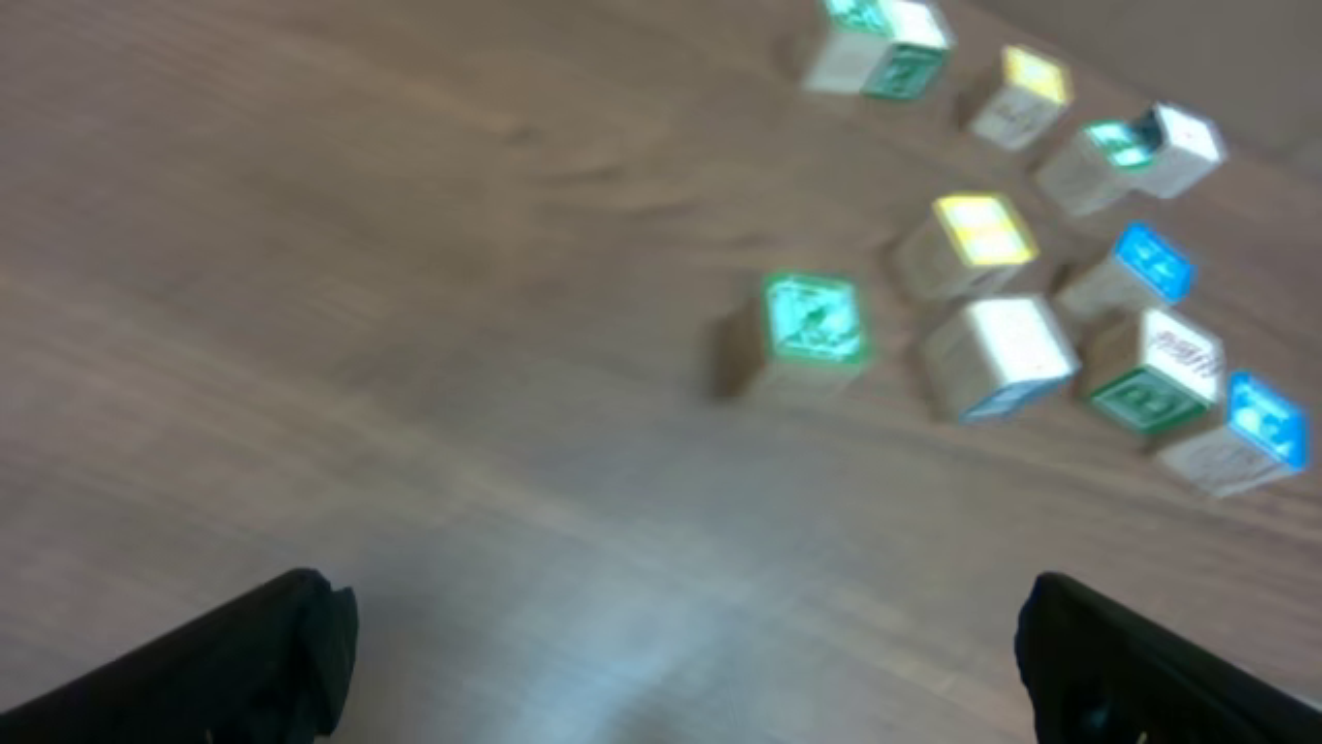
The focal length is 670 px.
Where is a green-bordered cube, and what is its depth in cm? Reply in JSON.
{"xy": [1153, 358], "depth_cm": 23.0}
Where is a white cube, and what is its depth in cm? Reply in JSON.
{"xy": [1017, 102], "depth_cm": 29.8}
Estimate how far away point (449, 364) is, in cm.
18.7
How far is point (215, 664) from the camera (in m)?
0.07
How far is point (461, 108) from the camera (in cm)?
23.3
